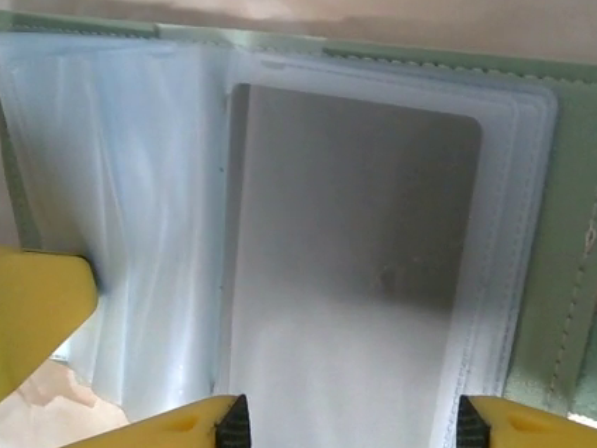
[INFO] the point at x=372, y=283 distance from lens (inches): 4.4
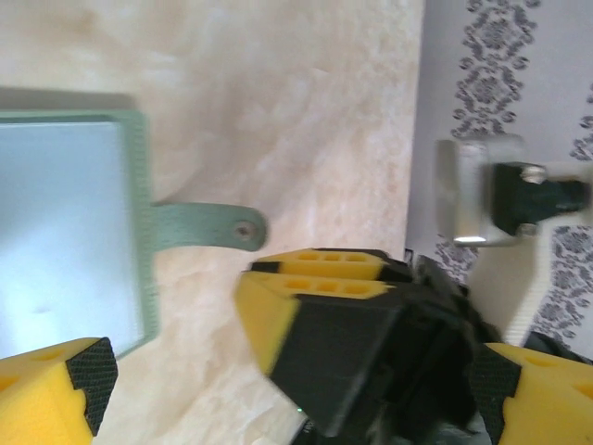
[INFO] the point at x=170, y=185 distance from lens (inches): 6.6
